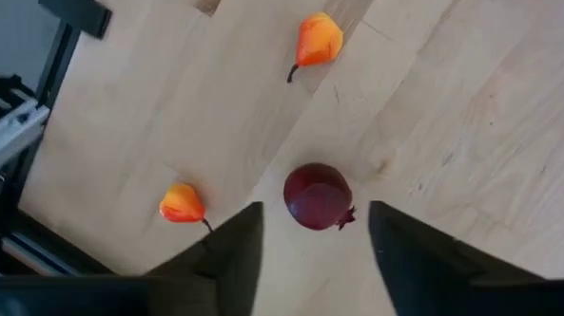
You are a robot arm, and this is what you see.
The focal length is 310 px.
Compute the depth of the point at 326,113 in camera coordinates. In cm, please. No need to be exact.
23 centimeters.
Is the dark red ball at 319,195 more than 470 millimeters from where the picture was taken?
nope
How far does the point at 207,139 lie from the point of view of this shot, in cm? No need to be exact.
25 centimeters, roughly.
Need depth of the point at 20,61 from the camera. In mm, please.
I'd estimate 269 millimeters.
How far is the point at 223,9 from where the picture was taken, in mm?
227 millimeters, roughly.
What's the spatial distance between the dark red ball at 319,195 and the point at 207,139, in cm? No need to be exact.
About 10 centimeters apart.
